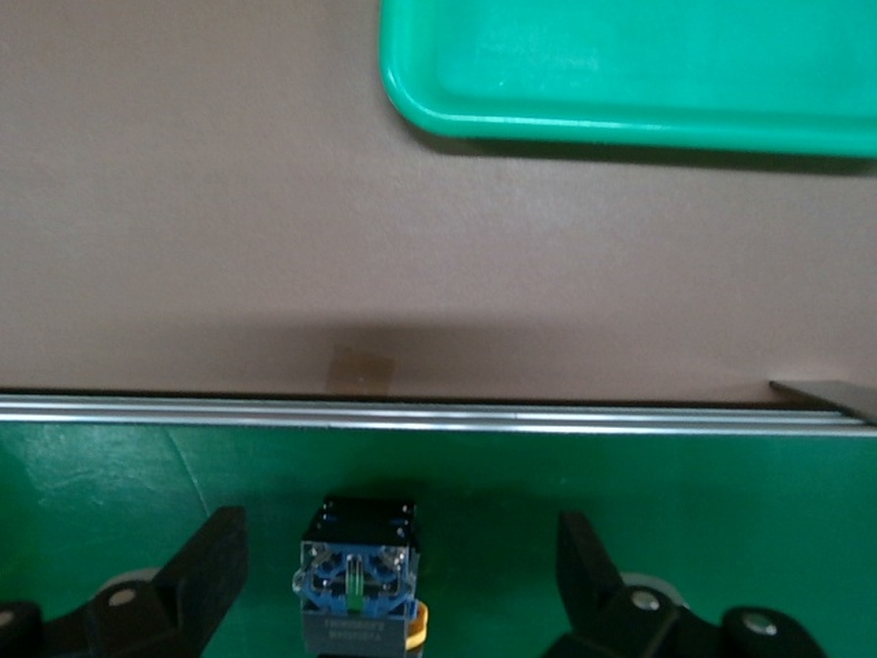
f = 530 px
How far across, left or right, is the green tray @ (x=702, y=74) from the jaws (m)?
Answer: 0.123 to the right
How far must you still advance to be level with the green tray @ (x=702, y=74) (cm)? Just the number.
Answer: 8.0
